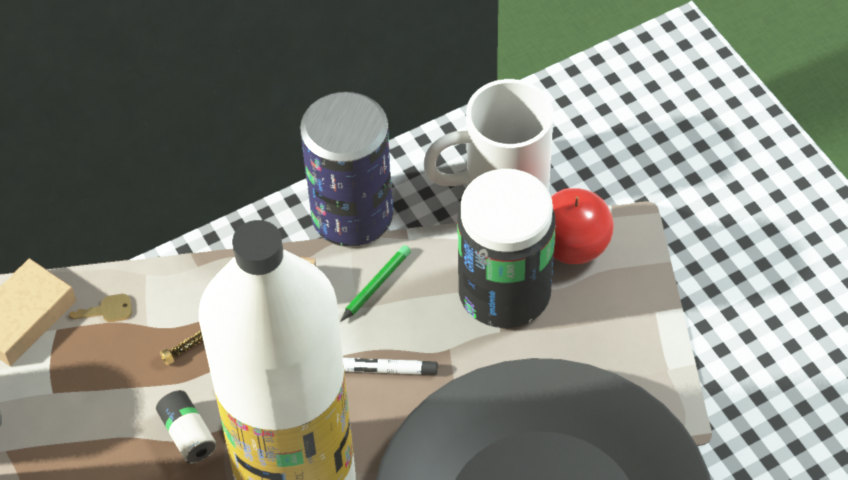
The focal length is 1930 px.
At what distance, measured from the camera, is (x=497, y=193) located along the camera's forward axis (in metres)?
1.415

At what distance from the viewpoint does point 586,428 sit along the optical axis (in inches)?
56.32

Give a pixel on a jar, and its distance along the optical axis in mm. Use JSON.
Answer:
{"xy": [505, 248], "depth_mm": 1398}

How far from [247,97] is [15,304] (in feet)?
1.940

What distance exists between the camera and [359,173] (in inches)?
57.21

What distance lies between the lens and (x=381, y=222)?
152.2cm

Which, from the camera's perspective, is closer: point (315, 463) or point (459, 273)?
point (315, 463)

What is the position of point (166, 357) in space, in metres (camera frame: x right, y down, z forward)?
(-0.196, 0.090, 1.468)

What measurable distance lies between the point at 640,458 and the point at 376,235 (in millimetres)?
281

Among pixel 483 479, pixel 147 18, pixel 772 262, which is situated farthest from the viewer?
pixel 147 18

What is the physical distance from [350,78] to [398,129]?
138 millimetres

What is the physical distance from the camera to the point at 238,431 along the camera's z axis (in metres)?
1.287

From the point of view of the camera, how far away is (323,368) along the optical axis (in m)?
1.234

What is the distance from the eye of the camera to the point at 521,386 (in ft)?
4.728

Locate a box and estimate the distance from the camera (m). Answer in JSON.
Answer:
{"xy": [30, 308], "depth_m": 1.484}

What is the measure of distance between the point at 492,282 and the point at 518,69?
1.189 metres

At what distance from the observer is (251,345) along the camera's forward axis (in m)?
1.196

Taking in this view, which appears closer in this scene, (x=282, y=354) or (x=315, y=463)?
(x=282, y=354)

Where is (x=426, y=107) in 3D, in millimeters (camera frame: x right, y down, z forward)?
(3, -152, 2210)
